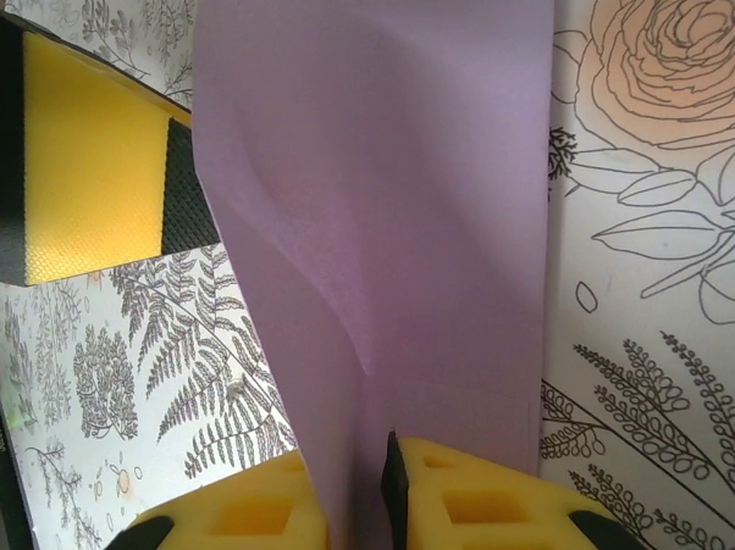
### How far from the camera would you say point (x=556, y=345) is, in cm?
8.6 cm

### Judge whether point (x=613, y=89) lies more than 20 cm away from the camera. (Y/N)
N

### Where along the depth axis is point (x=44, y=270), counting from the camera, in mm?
112 mm

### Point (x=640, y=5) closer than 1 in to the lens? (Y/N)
N

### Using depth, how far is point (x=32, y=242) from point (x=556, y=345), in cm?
11.8 cm

